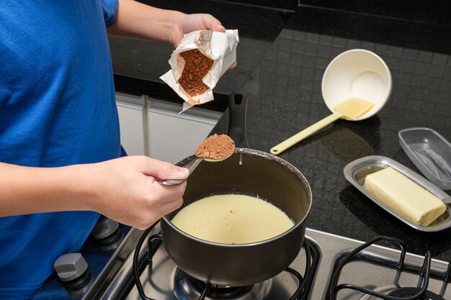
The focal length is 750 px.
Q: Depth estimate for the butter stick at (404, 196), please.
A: About 1017 millimeters
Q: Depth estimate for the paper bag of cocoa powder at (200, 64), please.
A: About 975 millimeters
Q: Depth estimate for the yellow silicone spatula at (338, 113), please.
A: About 1232 millimeters
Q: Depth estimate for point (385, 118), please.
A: About 1253 millimeters
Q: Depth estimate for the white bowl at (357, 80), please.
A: About 1288 millimeters
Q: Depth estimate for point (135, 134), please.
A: About 1516 millimeters
